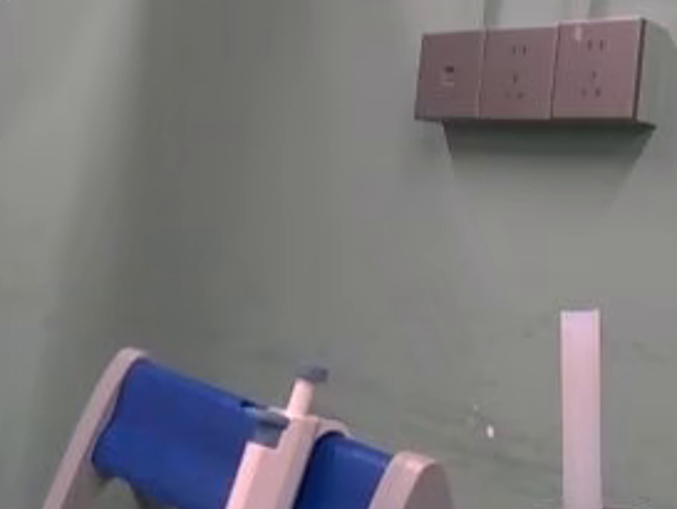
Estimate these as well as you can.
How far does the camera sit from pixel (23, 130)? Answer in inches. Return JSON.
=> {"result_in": 67.4}
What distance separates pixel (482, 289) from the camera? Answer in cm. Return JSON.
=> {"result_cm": 92.3}
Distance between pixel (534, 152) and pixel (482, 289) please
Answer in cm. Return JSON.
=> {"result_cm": 13.9}
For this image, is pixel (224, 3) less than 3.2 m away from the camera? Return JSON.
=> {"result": true}
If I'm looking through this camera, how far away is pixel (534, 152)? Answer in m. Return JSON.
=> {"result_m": 0.883}
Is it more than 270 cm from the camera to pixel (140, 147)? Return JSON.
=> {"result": false}
